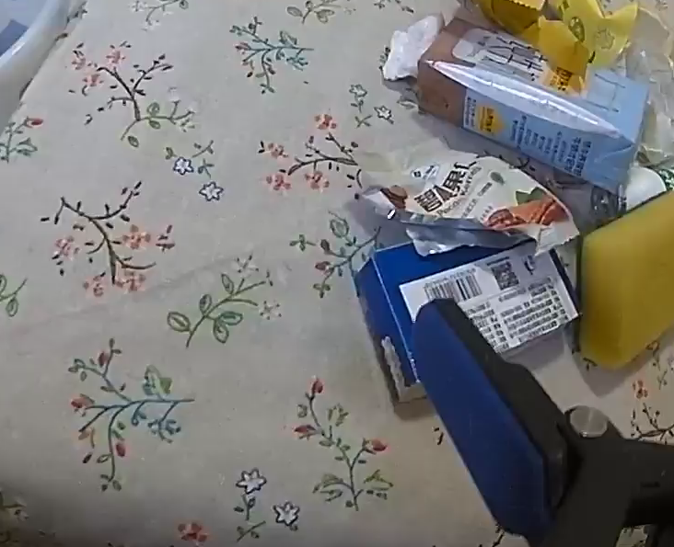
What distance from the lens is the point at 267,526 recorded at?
0.193m

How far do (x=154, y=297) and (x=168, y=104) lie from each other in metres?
0.101

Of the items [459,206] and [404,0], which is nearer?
[459,206]

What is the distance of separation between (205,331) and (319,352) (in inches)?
1.80

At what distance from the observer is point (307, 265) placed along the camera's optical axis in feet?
0.784

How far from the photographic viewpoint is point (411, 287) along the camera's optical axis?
0.221 metres

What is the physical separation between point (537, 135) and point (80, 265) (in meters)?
0.216

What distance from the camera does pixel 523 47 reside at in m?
0.271

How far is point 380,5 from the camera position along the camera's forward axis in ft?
1.089

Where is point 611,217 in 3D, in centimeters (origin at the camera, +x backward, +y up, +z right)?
(-27.8, 2.1, 14.8)

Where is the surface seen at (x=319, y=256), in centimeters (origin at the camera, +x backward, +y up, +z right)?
(-24.2, 0.7, -0.8)

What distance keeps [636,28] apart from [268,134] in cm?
23.3

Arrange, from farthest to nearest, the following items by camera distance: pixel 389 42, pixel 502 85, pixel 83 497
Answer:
1. pixel 389 42
2. pixel 502 85
3. pixel 83 497

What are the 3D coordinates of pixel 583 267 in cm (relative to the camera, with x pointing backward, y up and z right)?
(-23.9, -0.2, 11.2)

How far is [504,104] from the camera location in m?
0.259

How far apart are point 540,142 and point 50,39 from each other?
26.5cm

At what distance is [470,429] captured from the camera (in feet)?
0.324

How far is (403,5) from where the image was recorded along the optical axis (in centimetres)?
33.8

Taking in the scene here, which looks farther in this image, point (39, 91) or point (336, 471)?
point (39, 91)

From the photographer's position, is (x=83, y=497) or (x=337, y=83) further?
(x=337, y=83)

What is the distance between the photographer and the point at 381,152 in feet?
0.905

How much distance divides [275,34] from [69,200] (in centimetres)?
15.1

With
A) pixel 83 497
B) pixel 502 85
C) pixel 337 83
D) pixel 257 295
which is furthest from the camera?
pixel 337 83
